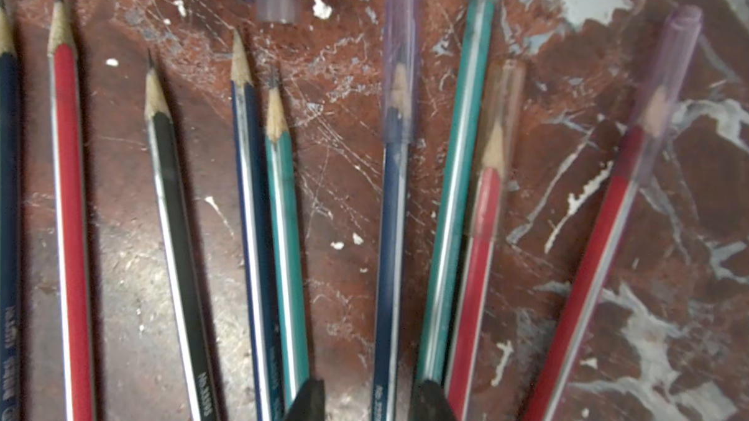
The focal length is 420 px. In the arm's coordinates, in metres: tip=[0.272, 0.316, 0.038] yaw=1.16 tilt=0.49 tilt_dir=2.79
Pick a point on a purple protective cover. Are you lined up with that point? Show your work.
Purple protective cover: at (401, 40)
Going straight down, the gripper lands at: (373, 348)
Offset right in the image ~ 0.008 m
Offset up in the image ~ 0.083 m
Image right, in the arm's axes = (cos(yaw), sin(yaw)) = (cos(1.16), sin(1.16)) = (0.399, 0.917)
Image up, in the arm's axes = (-sin(yaw), cos(yaw)) = (-0.917, 0.399)
Move = offset right * image right + offset up * image up = 0.008 * (0.399, 0.917) + 0.083 * (-0.917, 0.399) = (-0.073, 0.040) m
Goal = tip + move = (0.272, 0.316) + (-0.073, 0.040) = (0.199, 0.356) m
Length of the move = sqrt((-0.073)**2 + 0.040**2) = 0.083 m
Lined up (within 0.02 m)? 0.083 >= 0.02, so no
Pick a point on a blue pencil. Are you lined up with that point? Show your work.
Blue pencil: at (390, 268)
Going straight down, the gripper lands at: (373, 348)
Offset right in the image ~ 0.005 m
Offset up in the image ~ 0.022 m
Image right, in the arm's axes = (cos(yaw), sin(yaw)) = (cos(1.16), sin(1.16)) = (0.399, 0.917)
Image up, in the arm's axes = (-sin(yaw), cos(yaw)) = (-0.917, 0.399)
Move = offset right * image right + offset up * image up = 0.005 * (0.399, 0.917) + 0.022 * (-0.917, 0.399) = (-0.018, 0.013) m
Goal = tip + move = (0.272, 0.316) + (-0.018, 0.013) = (0.254, 0.329) m
Length of the move = sqrt((-0.018)**2 + 0.013**2) = 0.022 m
Lined up (within 0.02 m)? 0.022 >= 0.02, so no
